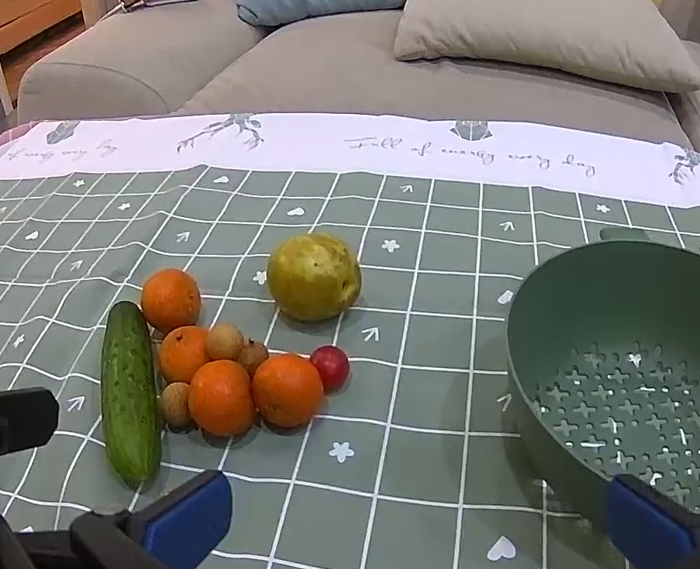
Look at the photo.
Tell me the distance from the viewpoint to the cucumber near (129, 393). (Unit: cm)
33.5 centimeters
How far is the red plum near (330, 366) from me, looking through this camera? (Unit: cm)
35.8 centimeters
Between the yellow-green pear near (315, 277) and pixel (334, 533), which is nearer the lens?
Pixel (334, 533)
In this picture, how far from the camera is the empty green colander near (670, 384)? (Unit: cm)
34.4 centimeters
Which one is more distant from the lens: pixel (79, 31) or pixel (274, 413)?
Pixel (79, 31)
